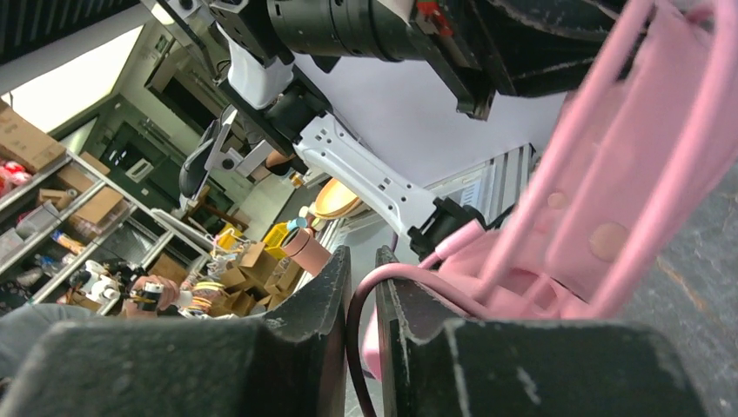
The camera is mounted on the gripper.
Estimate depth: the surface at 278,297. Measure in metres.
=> 2.748 metres.
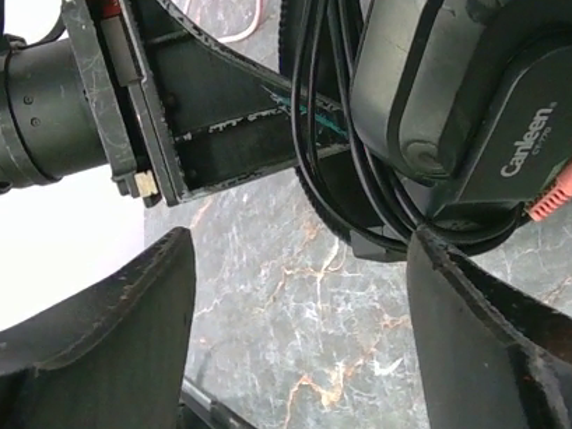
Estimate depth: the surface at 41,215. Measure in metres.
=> 0.804 metres.
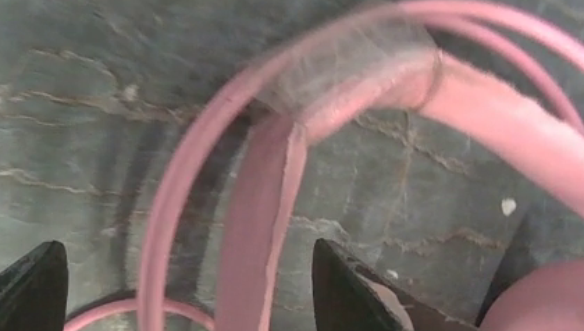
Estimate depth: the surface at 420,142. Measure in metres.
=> 0.228 metres.
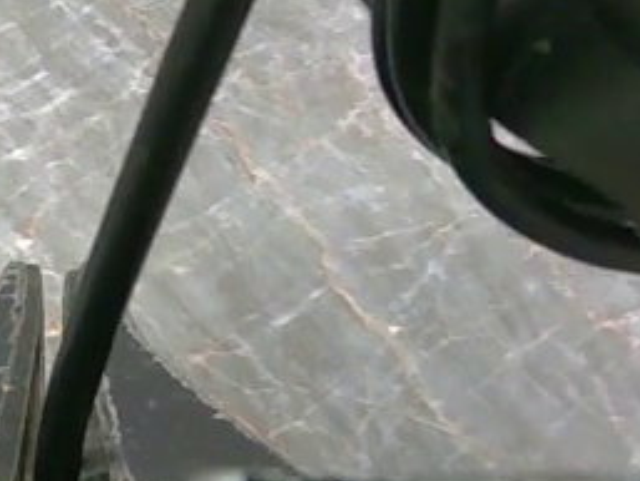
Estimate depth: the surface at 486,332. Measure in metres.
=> 0.360 metres.
